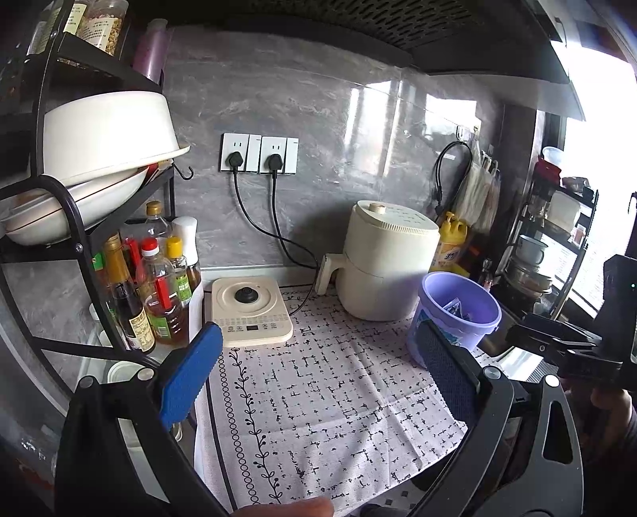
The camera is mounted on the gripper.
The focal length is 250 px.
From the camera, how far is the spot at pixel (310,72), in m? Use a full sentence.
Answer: Seen from the camera, the spot at pixel (310,72) lies at a depth of 0.450 m.
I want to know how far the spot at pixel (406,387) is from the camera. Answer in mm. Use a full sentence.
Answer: The camera sees the spot at pixel (406,387) at a depth of 411 mm.
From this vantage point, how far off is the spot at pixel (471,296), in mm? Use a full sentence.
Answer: The spot at pixel (471,296) appears at a camera distance of 493 mm.
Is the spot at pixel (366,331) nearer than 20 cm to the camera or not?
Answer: no
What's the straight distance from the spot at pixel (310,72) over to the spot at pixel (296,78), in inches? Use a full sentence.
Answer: As the crow flies, the spot at pixel (310,72) to the spot at pixel (296,78) is 1.5 in.
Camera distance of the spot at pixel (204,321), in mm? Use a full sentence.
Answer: The spot at pixel (204,321) lies at roughly 492 mm from the camera.
